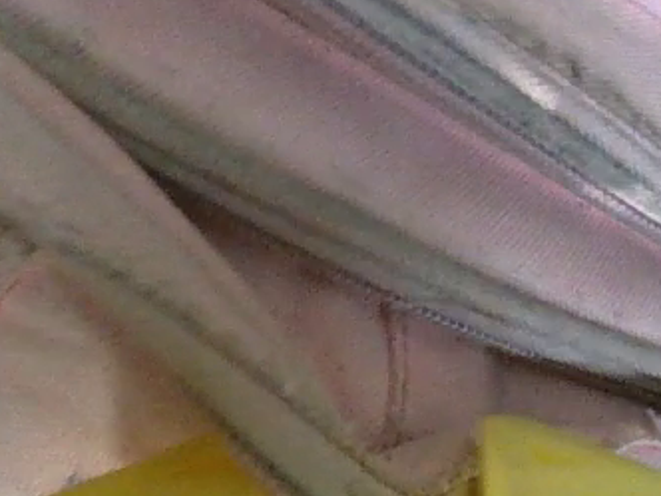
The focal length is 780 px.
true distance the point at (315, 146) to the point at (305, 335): 1.0 inches
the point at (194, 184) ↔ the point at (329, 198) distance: 0.7 inches
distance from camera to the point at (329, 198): 3.8 inches
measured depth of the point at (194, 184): 3.9 inches
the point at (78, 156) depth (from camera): 3.5 inches
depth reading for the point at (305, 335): 4.0 inches
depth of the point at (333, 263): 4.0 inches
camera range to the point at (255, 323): 3.5 inches
